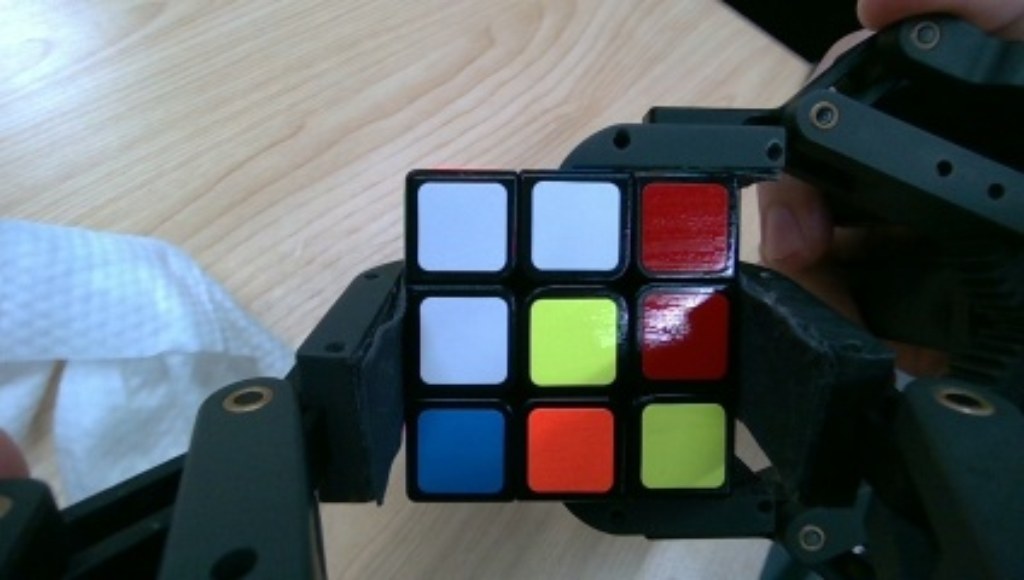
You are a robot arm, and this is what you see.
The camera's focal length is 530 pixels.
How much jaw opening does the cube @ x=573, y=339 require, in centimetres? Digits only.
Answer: 1.5
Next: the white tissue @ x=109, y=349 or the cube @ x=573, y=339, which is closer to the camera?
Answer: cube
